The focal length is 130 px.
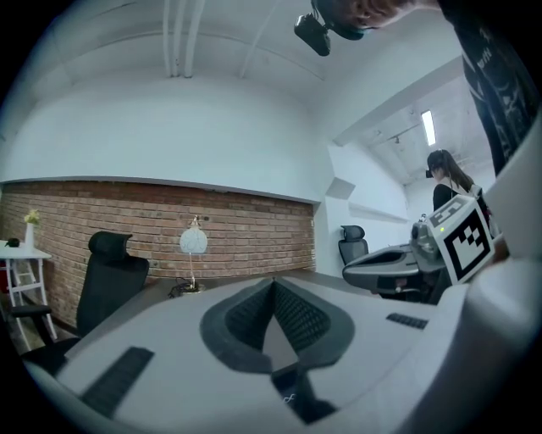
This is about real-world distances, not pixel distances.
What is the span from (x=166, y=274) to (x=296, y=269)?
1062mm

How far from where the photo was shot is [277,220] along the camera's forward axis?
1.127m

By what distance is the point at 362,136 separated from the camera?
194.8cm

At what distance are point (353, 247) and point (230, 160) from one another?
1.305 m

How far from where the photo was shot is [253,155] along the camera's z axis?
39.10 inches

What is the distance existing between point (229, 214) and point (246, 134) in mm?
717

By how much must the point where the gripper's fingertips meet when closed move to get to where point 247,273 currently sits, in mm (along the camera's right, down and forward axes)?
(-182, 395, 828)

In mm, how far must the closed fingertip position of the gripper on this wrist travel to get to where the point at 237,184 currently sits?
875

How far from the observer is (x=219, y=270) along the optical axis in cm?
85.6

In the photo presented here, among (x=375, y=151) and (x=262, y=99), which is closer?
(x=262, y=99)

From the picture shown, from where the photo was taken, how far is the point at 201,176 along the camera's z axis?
800 mm

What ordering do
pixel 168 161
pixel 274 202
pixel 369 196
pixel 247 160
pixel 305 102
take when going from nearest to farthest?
1. pixel 168 161
2. pixel 247 160
3. pixel 274 202
4. pixel 305 102
5. pixel 369 196

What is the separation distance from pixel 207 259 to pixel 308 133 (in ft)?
5.589

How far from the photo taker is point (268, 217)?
1.099 meters

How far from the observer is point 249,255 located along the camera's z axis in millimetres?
970

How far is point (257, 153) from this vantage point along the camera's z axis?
1010 millimetres

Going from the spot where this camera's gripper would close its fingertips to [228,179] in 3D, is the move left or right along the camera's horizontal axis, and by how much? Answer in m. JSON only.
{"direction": "left", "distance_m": 0.309}

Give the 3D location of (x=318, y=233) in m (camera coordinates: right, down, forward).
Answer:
(0.481, 0.177, 1.228)

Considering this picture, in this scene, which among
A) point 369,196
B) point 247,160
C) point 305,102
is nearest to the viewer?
point 247,160

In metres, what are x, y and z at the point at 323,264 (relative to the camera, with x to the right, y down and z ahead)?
(0.511, 0.465, 1.135)

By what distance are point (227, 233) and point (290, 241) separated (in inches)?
22.36

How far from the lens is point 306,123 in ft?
4.595

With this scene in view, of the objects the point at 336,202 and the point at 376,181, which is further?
the point at 376,181

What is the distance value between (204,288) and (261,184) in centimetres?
79.9

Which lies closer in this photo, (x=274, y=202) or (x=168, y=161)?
(x=168, y=161)

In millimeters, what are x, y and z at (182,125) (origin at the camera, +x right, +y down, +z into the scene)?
(-701, -730, 773)

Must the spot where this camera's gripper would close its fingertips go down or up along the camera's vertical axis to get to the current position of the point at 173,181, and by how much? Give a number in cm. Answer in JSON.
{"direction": "up", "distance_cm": 28.7}
